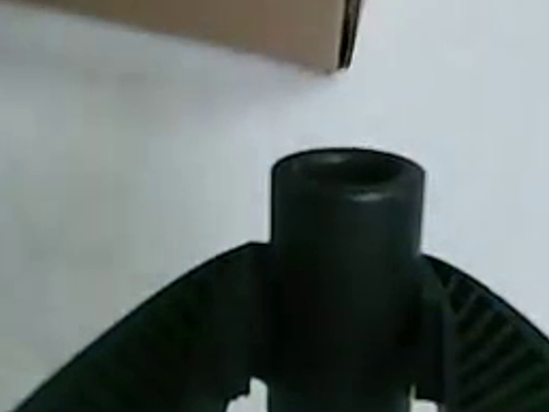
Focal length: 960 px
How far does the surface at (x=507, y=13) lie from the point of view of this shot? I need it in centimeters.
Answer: The surface at (x=507, y=13) sits 25 cm from the camera.
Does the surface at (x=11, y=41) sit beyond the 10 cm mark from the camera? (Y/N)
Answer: Y.
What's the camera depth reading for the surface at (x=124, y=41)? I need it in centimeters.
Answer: From the lens, the surface at (x=124, y=41) is about 25 cm away.
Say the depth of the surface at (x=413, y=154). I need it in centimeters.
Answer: In this image, the depth of the surface at (x=413, y=154) is roughly 24 cm.
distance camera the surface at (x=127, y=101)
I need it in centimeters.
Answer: The distance from the camera to the surface at (x=127, y=101) is 24 cm.
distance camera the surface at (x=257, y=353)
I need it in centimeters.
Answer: The camera sees the surface at (x=257, y=353) at a depth of 13 cm.
